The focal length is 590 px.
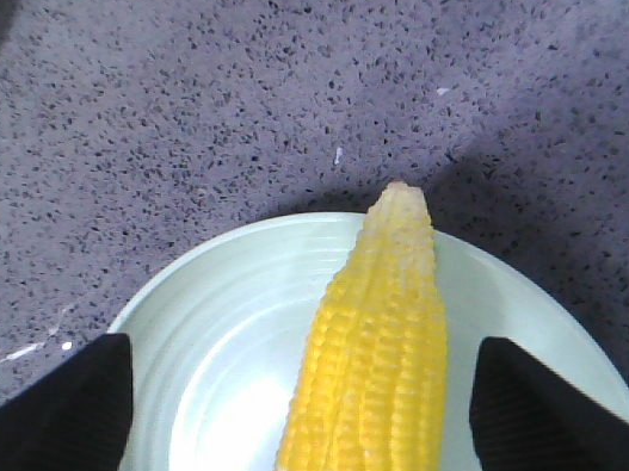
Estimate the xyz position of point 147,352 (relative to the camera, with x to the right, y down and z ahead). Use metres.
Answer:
(-0.060, 0.042, 0.212)

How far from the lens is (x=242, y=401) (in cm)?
21.5

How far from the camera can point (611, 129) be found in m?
0.194

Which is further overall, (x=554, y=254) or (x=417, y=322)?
(x=554, y=254)

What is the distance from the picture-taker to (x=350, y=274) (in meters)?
0.169

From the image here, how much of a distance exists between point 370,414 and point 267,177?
9.9 centimetres

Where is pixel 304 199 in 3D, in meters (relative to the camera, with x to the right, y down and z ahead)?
(-0.003, -0.013, 0.217)

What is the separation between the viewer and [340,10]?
0.710 ft

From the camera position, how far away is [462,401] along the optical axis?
0.638 ft

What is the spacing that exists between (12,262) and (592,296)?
0.736 ft

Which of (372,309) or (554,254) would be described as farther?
(554,254)

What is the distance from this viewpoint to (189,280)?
0.674 ft

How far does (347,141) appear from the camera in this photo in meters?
0.214

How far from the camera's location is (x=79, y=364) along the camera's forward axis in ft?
0.324

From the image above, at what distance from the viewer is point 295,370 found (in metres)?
0.209

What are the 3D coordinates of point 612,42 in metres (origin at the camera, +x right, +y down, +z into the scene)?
(0.097, -0.063, 0.195)

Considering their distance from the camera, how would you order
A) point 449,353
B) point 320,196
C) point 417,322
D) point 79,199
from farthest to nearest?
point 79,199
point 320,196
point 449,353
point 417,322

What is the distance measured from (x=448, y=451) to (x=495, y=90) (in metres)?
0.123

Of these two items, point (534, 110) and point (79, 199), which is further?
point (79, 199)

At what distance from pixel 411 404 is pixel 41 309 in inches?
6.45

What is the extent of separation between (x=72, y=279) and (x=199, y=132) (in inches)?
3.18

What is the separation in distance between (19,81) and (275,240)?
0.141 meters

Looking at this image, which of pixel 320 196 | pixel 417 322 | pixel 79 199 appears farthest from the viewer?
pixel 79 199
